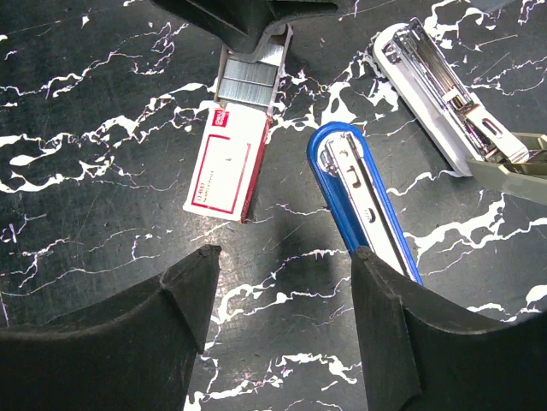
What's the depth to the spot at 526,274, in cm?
22.2 cm
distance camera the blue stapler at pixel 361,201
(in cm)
20.4 cm
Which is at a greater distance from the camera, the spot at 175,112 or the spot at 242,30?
the spot at 175,112
